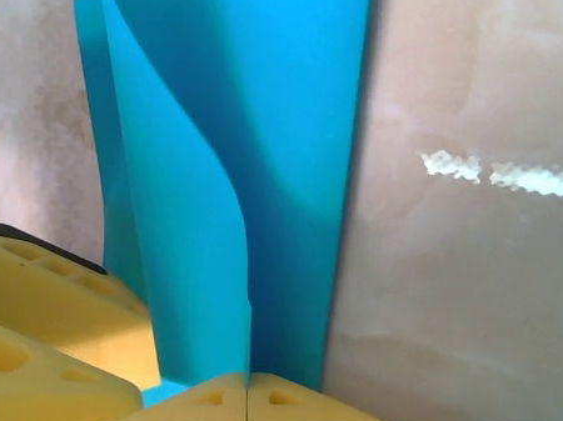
**How far am I from the thin turquoise-blue paper sheet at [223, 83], measured at the fingertips in inches? Number only.**
2.5

